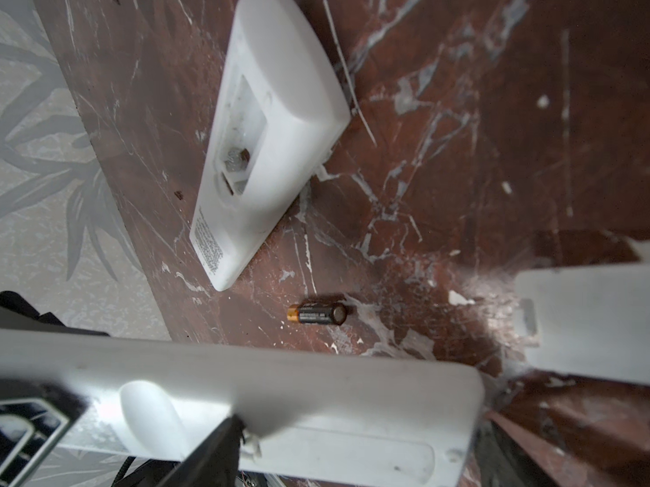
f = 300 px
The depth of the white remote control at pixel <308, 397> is 90 mm.
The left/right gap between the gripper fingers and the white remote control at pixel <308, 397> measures 13 mm to the left.
